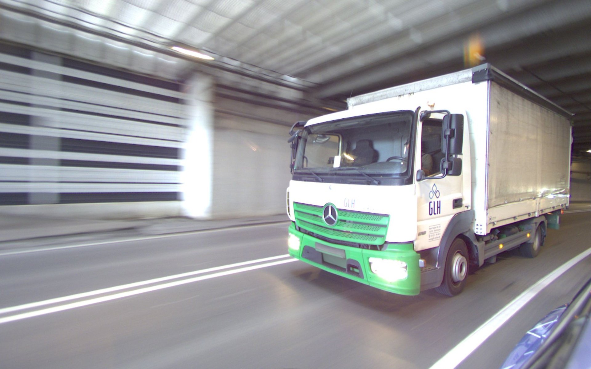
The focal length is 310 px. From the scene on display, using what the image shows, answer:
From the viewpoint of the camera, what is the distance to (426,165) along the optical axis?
164 inches

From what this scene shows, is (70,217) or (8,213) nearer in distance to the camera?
(8,213)

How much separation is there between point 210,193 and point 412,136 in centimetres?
688

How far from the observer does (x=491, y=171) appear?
4.26m

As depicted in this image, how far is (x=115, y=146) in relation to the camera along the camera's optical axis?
9499 millimetres

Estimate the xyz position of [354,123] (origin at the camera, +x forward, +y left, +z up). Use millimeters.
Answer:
(4447, -910, 813)

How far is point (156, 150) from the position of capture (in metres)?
10.3

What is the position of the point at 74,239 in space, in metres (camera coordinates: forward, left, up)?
(7.05, 5.02, -1.29)

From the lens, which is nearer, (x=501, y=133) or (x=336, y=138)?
(x=501, y=133)

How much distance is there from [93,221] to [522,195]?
9430 millimetres

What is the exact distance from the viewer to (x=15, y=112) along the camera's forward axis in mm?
7916

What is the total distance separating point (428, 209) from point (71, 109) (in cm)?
973

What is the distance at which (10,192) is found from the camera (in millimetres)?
7899

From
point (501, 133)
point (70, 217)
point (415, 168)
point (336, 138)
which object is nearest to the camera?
point (415, 168)

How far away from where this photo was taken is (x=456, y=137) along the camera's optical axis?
4.03 metres

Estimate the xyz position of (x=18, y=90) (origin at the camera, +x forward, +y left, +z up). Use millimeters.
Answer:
(7993, 7141, 2285)

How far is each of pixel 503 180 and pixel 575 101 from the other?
1486 centimetres

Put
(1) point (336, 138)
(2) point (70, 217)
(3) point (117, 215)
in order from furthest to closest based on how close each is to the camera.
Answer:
(3) point (117, 215) > (2) point (70, 217) > (1) point (336, 138)

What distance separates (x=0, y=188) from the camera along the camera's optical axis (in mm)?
7768

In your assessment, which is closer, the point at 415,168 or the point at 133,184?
the point at 415,168

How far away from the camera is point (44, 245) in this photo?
21.0 ft

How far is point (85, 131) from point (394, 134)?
871cm

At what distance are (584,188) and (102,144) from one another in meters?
39.0
